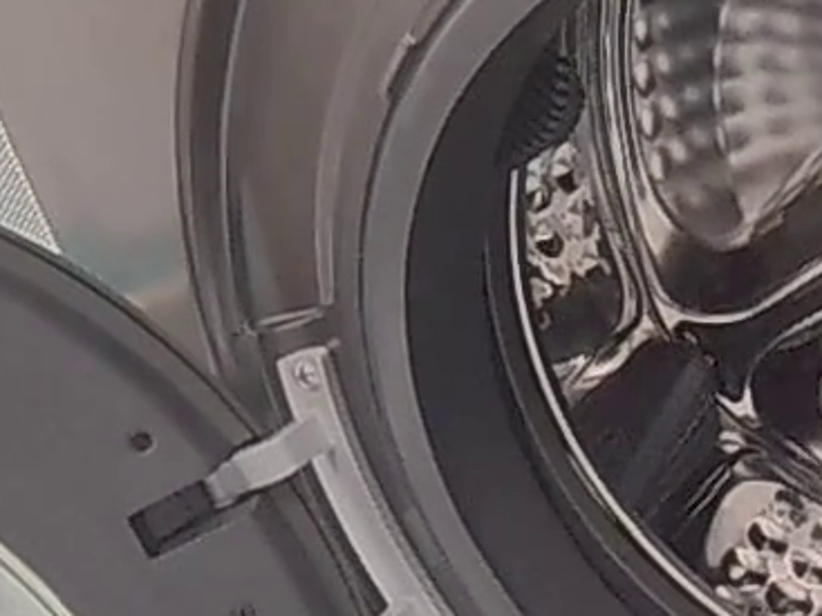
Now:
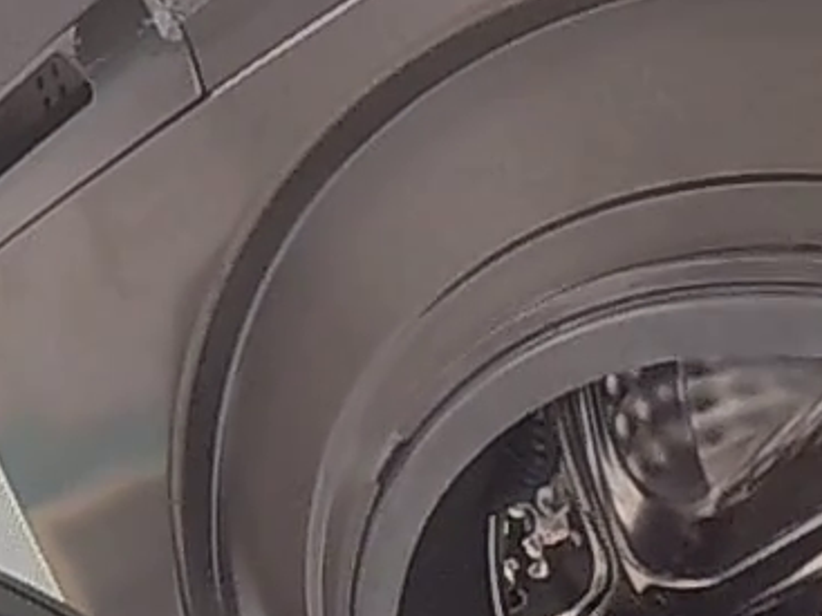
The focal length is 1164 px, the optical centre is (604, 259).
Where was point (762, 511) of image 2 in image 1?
[794, 238]
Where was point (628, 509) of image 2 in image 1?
[657, 238]
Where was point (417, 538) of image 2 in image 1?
[431, 152]
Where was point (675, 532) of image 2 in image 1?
[705, 263]
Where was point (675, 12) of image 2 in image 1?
out of view
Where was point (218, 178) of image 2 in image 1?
out of view
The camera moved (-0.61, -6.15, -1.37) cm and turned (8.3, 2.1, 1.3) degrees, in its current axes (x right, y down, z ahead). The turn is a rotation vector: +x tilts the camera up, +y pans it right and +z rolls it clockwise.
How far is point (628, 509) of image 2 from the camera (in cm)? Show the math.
Same point in image 1: (657, 238)
Lens distortion: small
With the camera's turn undone = (657, 238) rotated by (-8.3, -2.1, -1.3) degrees = (616, 407)
Parallax in y = 407 - 509 = -102 px
Pixels from centre = 407 - 259 = 148 px
Depth = (focal length * move down - pixels from centre * move ahead) / parallax = (1164 * (-6.15) - 148 * (-1.37)) / (-102) = (-7158.6 - (-202.76)) / (-102) = -6955.84 / (-102) = 68.2 cm
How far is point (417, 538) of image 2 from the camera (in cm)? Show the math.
Same point in image 1: (431, 152)
Lens distortion: small
With the camera's turn undone = (431, 152) rotated by (-8.3, -2.1, -1.3) degrees = (387, 325)
Parallax in y = 325 - 538 = -213 px
Pixels from centre = 325 - 259 = 66 px
Depth = (focal length * move down - pixels from centre * move ahead) / parallax = (1164 * (-6.15) - 66 * (-1.37)) / (-213) = (-7158.6 - (-90.42)) / (-213) = -7068.18 / (-213) = 33.2 cm
